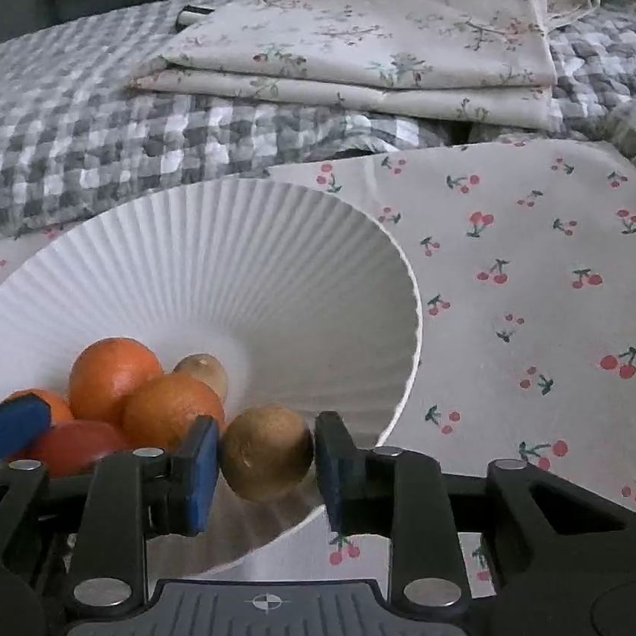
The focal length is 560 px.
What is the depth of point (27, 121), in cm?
42.0
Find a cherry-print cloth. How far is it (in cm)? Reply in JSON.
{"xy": [570, 299], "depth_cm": 21.6}
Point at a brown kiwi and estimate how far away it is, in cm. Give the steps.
Position in the image: (268, 462)
Opposite edges: (260, 406), (271, 499)
Apparent size = √((271 - 260)² + (499 - 406)²) = 94 px
Physical size ≈ 2.3 cm
Distance = focal length × physical size / apparent size = 560 × 2.3 / 94 = 13.7 cm
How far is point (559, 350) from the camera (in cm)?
20.4
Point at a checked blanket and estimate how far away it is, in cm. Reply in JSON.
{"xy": [27, 133], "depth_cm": 40.9}
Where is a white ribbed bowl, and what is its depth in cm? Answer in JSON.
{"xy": [238, 254], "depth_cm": 27.9}
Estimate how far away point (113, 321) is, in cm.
27.8
